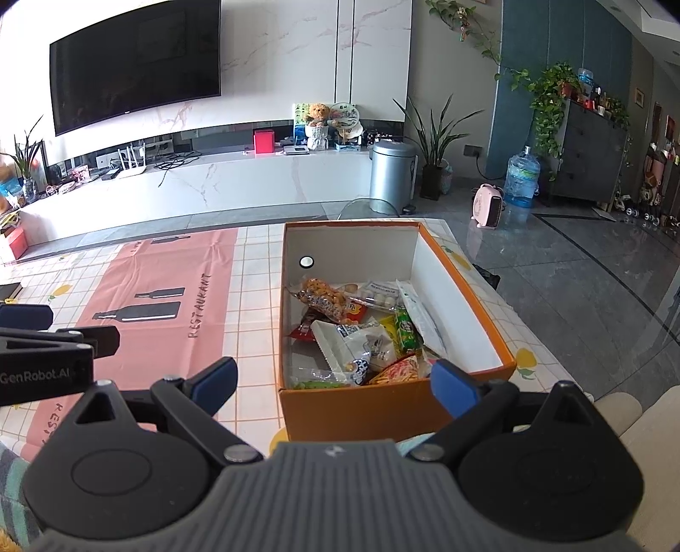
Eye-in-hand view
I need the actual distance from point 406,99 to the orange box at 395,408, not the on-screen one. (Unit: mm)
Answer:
2227 mm.
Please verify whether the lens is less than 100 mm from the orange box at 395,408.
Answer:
Nope.
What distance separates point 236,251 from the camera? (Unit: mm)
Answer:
644 mm.
